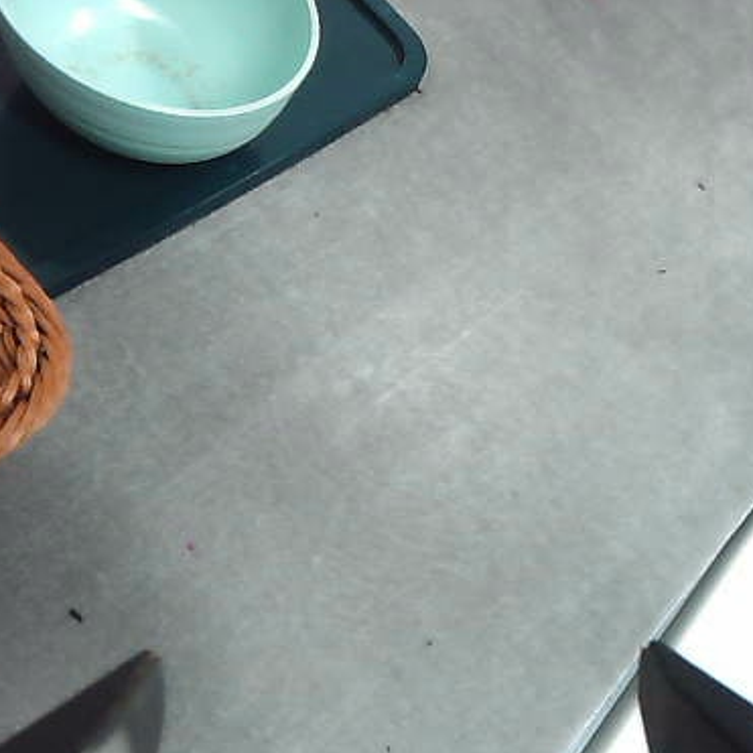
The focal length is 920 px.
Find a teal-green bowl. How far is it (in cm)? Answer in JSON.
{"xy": [167, 63], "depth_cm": 40.0}
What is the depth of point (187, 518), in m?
0.324
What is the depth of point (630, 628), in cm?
37.1
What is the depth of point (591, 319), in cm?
43.4
